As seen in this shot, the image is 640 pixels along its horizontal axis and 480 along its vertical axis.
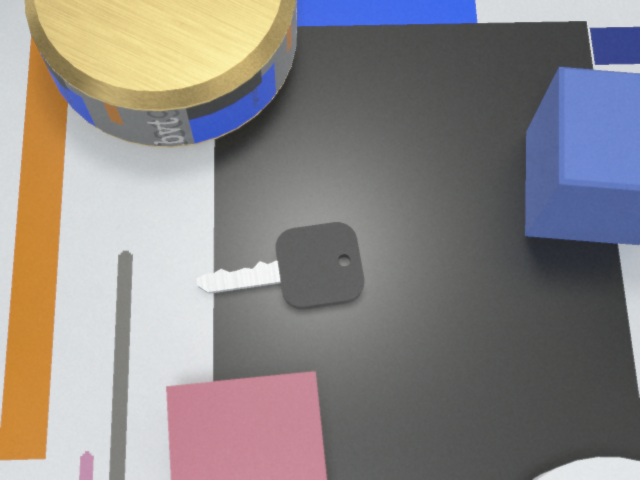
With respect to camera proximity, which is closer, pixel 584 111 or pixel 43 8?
pixel 584 111

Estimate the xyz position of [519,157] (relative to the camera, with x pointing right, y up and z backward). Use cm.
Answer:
(6.6, 2.7, -31.6)

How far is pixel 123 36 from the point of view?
0.948 ft

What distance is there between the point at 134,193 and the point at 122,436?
0.08 meters

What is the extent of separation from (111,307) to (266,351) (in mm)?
50

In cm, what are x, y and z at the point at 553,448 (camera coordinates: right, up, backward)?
(7.0, -6.2, -28.5)

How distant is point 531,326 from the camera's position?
0.975ft

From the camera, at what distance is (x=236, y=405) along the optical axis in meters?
0.26

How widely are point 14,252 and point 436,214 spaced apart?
135mm

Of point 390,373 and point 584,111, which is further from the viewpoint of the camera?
point 390,373

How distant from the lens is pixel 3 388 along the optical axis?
0.946 ft

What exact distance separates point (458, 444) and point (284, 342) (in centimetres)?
6.1

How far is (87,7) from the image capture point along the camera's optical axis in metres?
0.29

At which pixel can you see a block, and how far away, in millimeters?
[585, 158], 266 millimeters

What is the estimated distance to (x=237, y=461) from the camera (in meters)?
0.26

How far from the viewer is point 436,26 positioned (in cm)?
33.2

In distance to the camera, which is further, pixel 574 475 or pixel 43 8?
pixel 43 8

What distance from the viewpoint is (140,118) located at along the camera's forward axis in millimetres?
291
